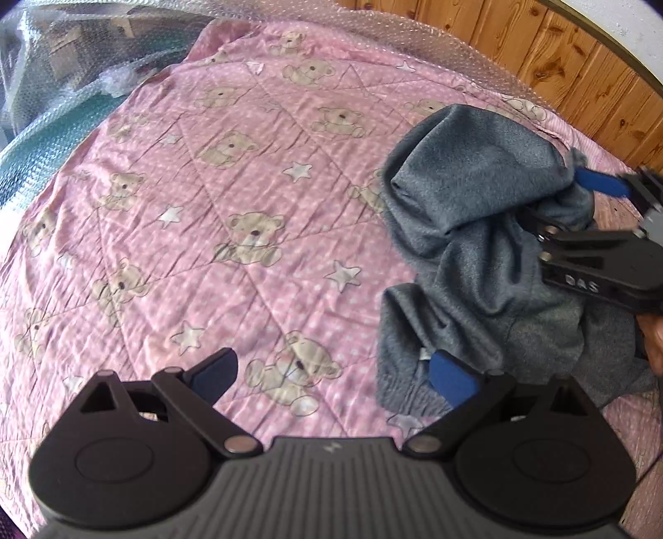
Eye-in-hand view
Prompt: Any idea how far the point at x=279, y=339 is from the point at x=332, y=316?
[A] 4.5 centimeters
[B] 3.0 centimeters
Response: A

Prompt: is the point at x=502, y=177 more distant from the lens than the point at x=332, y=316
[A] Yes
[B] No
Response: B

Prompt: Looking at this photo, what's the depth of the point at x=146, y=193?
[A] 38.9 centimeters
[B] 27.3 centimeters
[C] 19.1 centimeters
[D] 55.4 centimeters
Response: B

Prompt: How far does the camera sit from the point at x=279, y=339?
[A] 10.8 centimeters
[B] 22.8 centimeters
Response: B

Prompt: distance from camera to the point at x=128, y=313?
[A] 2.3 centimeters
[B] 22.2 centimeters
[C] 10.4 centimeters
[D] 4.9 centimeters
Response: B

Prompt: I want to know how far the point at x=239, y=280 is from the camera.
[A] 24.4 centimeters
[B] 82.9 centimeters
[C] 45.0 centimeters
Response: A

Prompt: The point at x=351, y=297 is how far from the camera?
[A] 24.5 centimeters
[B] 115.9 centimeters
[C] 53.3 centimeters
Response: A

